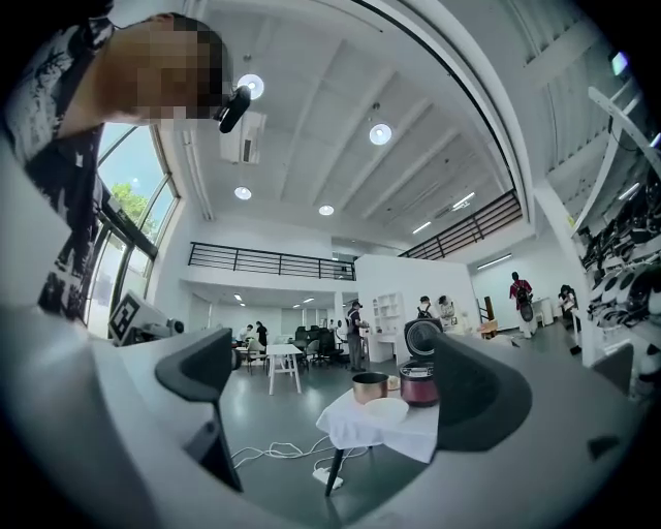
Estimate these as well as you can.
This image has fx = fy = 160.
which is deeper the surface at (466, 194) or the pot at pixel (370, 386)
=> the surface at (466, 194)
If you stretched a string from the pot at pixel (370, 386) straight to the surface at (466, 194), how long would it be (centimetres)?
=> roughly 895.0cm
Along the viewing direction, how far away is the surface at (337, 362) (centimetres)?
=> roughly 412.7cm
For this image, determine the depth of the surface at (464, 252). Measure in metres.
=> roughly 3.726m
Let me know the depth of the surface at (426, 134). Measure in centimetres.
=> roughly 381.8cm
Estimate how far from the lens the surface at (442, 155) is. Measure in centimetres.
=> roughly 433.2cm
